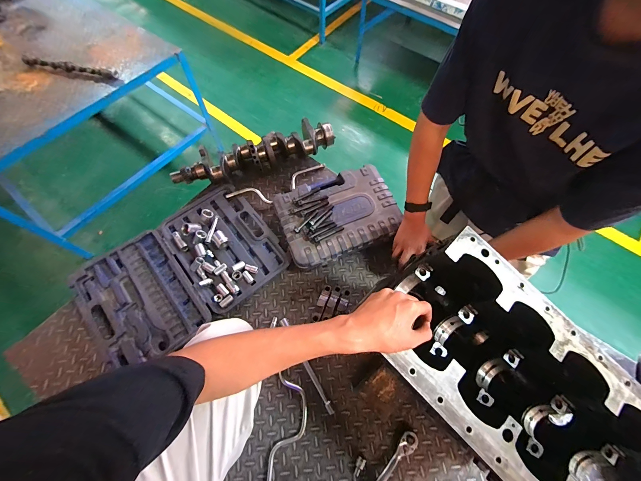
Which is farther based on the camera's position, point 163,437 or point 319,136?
point 319,136

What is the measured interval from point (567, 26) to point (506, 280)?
399 millimetres

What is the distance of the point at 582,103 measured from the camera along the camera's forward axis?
0.437 m

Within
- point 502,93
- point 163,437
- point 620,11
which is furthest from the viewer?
point 502,93

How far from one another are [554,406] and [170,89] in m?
2.720

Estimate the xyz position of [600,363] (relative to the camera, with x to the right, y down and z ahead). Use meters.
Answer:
(0.444, 0.194, 0.434)

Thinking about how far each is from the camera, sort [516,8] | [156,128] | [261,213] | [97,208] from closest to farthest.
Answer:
[516,8] < [261,213] < [97,208] < [156,128]

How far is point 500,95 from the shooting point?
21.07 inches

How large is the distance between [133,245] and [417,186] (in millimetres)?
859

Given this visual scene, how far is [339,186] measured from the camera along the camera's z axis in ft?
2.987

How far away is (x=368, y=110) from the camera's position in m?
2.173

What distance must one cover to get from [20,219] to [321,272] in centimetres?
137.7

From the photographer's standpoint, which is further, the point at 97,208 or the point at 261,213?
the point at 97,208

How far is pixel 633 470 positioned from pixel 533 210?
2.028 ft

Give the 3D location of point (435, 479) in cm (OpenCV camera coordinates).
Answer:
(27.6, 57.0, 65.4)

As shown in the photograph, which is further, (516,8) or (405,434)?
(405,434)

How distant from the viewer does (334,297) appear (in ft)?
2.517

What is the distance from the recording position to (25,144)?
106.2cm

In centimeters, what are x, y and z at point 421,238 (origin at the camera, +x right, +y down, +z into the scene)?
(27.8, -0.7, 75.4)

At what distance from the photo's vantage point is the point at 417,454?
2.227ft

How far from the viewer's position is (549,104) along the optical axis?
47.6cm

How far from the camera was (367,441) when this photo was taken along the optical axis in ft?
2.244

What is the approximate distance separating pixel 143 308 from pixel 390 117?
202.3 cm
